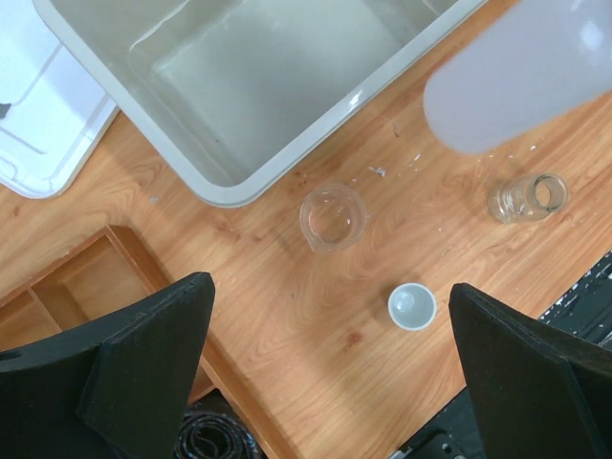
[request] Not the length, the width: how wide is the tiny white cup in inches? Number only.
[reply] 1.8
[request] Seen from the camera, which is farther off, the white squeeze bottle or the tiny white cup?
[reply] tiny white cup
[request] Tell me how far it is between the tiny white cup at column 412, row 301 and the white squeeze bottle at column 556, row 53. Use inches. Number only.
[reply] 10.6
